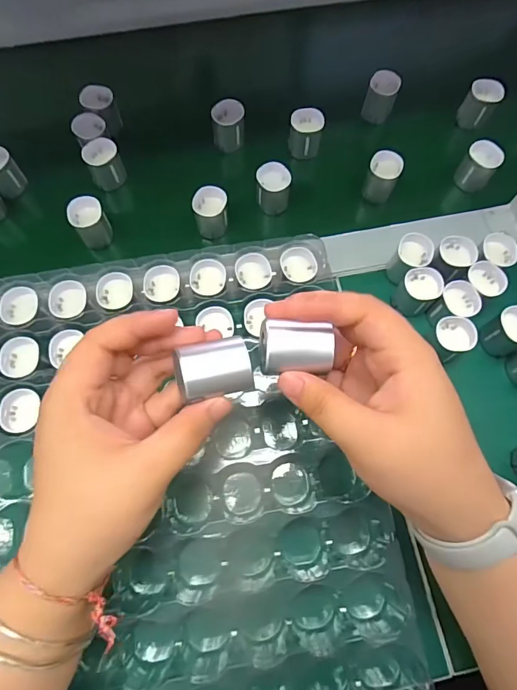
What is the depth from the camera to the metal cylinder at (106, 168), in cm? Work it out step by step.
Edge pixels: (93, 140), (118, 189)
True span across the line of sight ≈ 5.1 cm
Span in the image = √((118 - 93)² + (189 - 140)²) = 55 px
Focal length ≈ 440 px
Depth = focal length × true span / span in the image = 440 × 5.1 / 55 = 40.8 cm
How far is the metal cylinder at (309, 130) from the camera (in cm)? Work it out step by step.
Edge pixels: (309, 107), (304, 160)
True span across the line of sight ≈ 5.1 cm
Span in the image = √((309 - 304)² + (160 - 107)²) = 53 px
Depth = focal length × true span / span in the image = 440 × 5.1 / 53 = 42.3 cm
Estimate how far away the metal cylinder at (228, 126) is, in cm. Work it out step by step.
Edge pixels: (227, 98), (227, 153)
True span across the line of sight ≈ 5.3 cm
Span in the image = 153 - 98 = 55 px
Depth = focal length × true span / span in the image = 440 × 5.3 / 55 = 42.4 cm
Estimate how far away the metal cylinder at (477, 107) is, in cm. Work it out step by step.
Edge pixels: (494, 79), (466, 129)
True span across the line of sight ≈ 5.8 cm
Span in the image = √((494 - 466)² + (129 - 79)²) = 57 px
Depth = focal length × true span / span in the image = 440 × 5.8 / 57 = 44.8 cm
